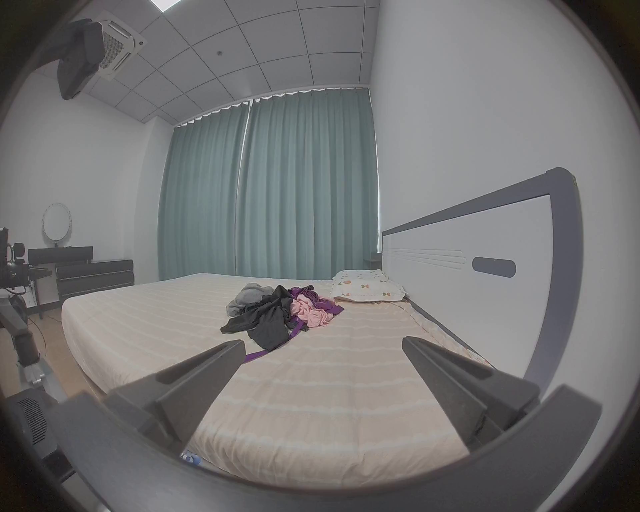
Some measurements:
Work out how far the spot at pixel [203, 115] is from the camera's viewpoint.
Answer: 1.995 metres
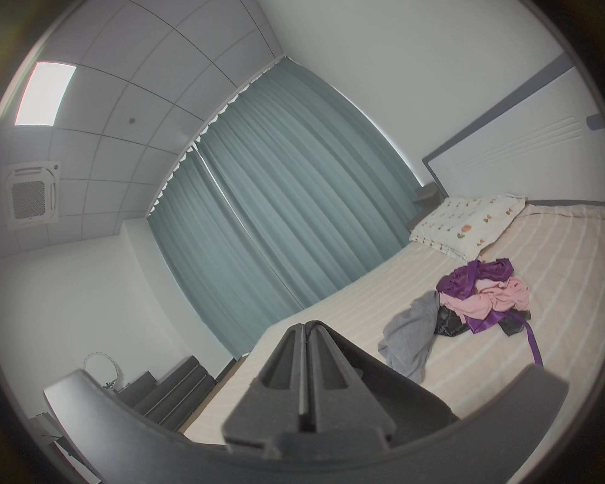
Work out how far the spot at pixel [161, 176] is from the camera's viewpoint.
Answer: 1.834 metres
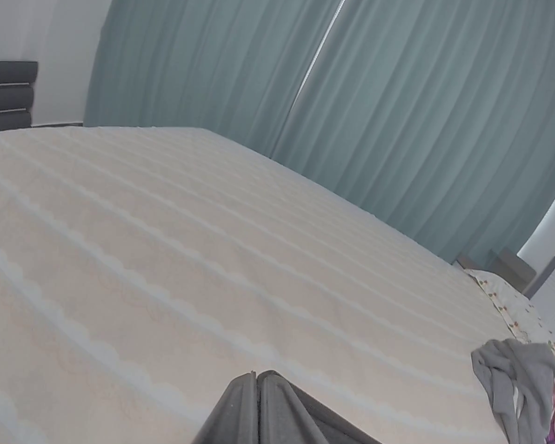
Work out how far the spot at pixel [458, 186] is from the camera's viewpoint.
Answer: 1.221 metres
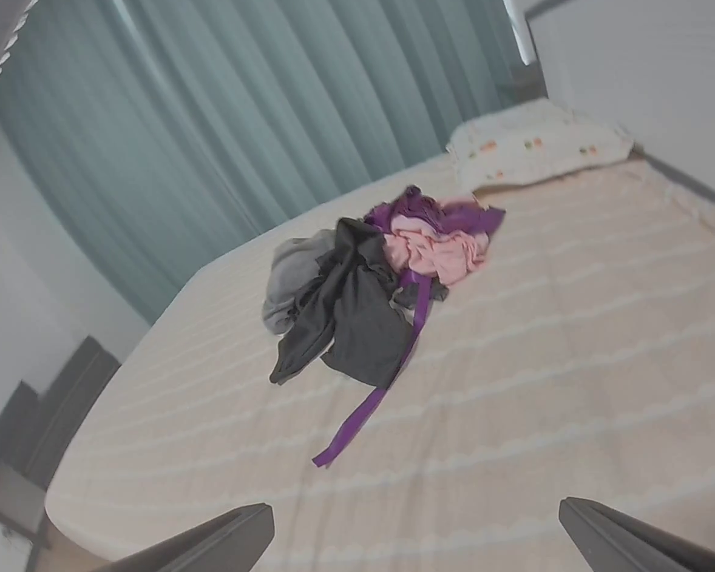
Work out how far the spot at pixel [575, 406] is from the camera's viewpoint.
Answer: 0.237 metres
